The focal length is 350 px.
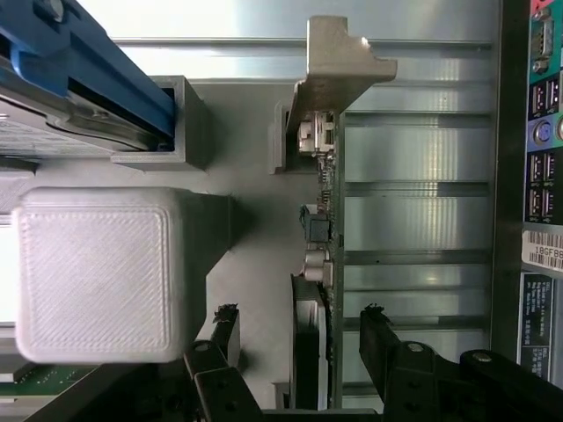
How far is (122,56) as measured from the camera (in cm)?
10.0

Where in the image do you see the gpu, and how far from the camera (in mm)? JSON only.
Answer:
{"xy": [325, 255], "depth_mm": 122}

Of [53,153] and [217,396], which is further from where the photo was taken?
[53,153]

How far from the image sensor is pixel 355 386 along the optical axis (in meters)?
0.204

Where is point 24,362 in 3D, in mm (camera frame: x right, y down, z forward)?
(-135, 78, 180)

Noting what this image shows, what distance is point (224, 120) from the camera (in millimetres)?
191

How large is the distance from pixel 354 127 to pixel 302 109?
0.316 feet

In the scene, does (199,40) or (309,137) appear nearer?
(309,137)

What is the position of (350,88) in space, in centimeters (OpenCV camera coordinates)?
(1.7, -3.0, 8.2)

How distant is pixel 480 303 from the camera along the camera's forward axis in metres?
0.200

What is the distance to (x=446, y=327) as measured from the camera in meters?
0.202

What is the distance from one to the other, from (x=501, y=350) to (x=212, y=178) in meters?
0.186

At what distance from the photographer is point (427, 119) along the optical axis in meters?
0.195

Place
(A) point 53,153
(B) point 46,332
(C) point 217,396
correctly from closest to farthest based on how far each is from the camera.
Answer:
1. (B) point 46,332
2. (C) point 217,396
3. (A) point 53,153

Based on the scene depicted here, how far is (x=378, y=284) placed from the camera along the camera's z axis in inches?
7.90

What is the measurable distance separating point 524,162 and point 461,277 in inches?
2.80

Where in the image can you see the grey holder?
[279,151]

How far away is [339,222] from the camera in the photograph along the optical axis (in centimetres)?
11.6

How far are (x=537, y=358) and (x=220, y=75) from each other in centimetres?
23.6
